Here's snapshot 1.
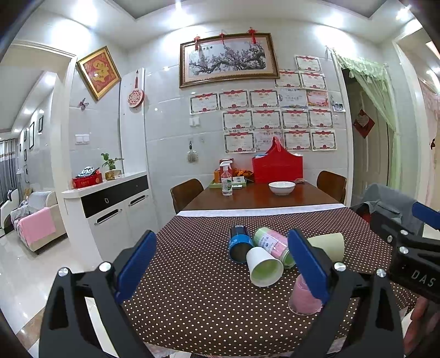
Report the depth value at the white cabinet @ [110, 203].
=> 1.121 m
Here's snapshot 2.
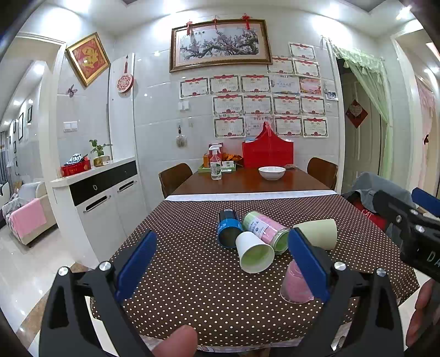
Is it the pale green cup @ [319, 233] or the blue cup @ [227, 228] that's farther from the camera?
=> the blue cup
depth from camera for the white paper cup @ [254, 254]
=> 0.339 m
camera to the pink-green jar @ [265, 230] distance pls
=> 0.382 m
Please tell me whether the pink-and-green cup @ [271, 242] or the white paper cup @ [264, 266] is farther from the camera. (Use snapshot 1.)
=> the pink-and-green cup
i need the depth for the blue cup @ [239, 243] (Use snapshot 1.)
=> 0.405 m
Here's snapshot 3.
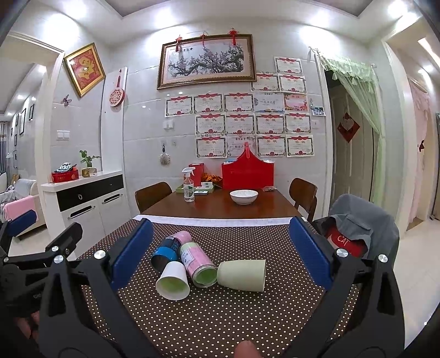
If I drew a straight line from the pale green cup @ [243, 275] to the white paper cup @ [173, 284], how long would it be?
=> 0.159 m
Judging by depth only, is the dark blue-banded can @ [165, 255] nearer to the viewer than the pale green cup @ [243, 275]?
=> nope
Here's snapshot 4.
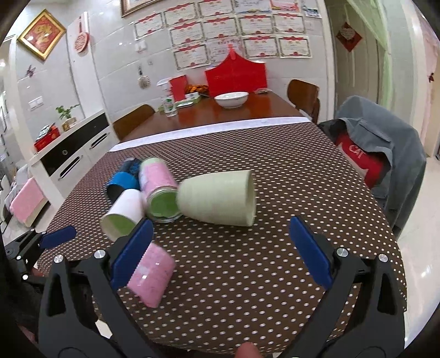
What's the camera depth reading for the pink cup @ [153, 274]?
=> 0.136 m
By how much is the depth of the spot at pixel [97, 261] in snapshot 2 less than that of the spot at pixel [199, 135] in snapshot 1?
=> 0.603 m
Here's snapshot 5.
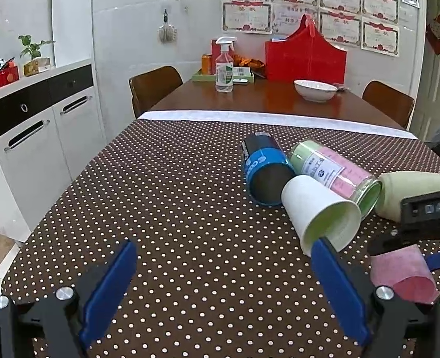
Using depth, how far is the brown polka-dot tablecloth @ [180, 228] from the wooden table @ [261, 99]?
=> 0.649 m
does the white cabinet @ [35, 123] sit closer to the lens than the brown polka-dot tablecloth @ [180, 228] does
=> nope
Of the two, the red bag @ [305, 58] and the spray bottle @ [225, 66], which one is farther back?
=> the red bag
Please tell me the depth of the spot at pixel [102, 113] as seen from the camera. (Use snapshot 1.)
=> 1.327 m
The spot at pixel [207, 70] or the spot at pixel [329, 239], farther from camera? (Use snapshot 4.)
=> the spot at pixel [207, 70]
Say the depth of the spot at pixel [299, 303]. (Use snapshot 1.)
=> 0.219 m
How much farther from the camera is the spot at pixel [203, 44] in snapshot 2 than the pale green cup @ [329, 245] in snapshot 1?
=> 0.904 m
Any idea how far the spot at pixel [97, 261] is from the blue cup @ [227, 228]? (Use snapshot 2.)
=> 1.222 m
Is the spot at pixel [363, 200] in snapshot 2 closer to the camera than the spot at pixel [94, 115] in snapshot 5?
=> yep
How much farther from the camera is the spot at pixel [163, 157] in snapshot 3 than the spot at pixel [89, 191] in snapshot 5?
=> 1.233 m
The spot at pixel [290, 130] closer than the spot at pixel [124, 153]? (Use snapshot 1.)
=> yep
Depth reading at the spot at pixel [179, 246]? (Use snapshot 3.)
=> 0.456 m
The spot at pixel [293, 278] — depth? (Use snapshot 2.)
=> 0.225 m
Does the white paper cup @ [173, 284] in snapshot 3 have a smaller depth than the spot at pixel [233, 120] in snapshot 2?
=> yep
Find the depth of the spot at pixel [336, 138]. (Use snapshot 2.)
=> 1.376 m
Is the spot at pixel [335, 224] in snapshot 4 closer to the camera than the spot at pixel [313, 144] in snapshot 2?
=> yep
